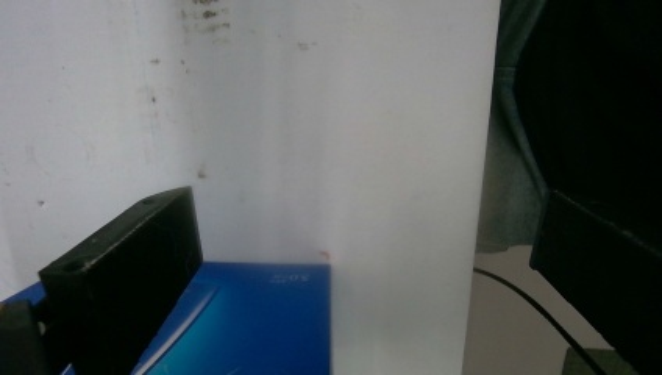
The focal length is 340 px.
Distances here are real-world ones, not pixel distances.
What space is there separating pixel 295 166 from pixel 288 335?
0.142 meters

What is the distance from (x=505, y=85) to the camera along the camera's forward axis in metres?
0.398

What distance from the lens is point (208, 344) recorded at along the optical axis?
22.2 cm

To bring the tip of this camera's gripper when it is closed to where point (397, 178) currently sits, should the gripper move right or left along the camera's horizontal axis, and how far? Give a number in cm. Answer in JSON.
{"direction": "right", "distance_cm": 5.1}

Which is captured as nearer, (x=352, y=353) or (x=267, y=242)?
(x=267, y=242)

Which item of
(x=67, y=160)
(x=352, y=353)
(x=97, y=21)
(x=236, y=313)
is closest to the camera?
(x=236, y=313)

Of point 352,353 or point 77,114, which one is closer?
point 77,114

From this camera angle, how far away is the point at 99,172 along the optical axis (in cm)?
30.7

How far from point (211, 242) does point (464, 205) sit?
0.242m

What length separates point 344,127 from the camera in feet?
0.984

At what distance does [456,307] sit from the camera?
342 mm

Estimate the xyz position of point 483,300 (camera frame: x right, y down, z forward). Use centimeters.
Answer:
(49.0, 36.4, 108.9)

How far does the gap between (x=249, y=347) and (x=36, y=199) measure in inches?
10.09

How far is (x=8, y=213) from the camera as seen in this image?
315 mm

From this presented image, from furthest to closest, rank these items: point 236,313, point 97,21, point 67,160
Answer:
point 67,160 → point 97,21 → point 236,313

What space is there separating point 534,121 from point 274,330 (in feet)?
1.150

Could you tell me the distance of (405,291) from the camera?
337 millimetres

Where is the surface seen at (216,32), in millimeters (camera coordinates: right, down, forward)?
(-96, -130, 281)

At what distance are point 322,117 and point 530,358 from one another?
1.278 metres

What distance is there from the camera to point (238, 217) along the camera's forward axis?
0.318 meters

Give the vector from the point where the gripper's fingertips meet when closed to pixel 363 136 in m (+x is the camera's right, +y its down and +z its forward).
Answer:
(0.019, -0.053, 0.189)

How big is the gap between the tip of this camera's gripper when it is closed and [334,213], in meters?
0.205

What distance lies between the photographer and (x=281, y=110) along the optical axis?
296 mm

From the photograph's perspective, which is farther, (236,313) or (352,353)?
(352,353)

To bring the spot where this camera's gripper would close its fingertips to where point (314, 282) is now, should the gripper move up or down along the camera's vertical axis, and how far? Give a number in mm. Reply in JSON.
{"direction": "down", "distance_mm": 75}

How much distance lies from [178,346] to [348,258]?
0.163m

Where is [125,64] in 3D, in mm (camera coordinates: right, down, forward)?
(-175, -105, 286)
